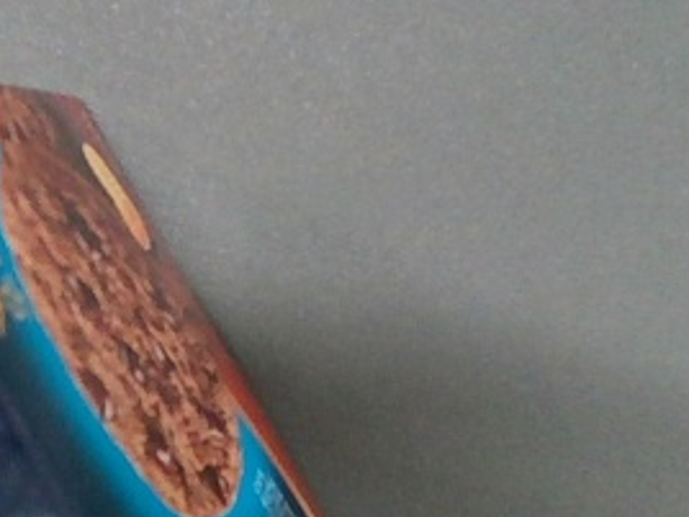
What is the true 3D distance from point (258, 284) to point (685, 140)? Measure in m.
0.094 m
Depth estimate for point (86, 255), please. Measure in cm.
14.3 cm
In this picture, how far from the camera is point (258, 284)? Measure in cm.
21.2 cm
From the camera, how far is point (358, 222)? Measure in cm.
21.2 cm
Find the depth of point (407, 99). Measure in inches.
8.3 in
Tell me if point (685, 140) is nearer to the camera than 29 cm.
yes
